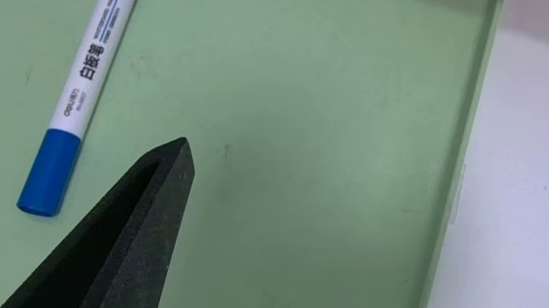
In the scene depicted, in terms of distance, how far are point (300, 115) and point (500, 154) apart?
0.326ft

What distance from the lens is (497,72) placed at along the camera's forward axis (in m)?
0.289

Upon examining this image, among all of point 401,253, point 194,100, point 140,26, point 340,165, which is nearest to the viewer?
point 401,253

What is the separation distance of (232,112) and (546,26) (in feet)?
0.563

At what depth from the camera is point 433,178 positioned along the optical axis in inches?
10.56

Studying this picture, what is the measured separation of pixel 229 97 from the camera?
0.300 m

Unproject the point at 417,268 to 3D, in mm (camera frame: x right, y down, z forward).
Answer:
(64, 51, 252)

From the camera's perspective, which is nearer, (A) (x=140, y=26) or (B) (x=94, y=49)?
(B) (x=94, y=49)

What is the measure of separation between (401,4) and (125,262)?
25.8cm

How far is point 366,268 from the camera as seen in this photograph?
255 millimetres

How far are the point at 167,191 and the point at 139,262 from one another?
0.056ft

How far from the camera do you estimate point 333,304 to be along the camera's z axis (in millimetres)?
251

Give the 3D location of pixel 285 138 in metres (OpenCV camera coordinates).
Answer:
(0.006, -0.007, 0.287)

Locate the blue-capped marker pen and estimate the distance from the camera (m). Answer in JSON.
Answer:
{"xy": [87, 69], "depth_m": 0.299}

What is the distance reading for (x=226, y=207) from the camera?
0.907 feet

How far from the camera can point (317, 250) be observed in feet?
0.859

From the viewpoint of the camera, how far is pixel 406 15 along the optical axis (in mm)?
308

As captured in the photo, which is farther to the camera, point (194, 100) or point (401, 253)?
point (194, 100)
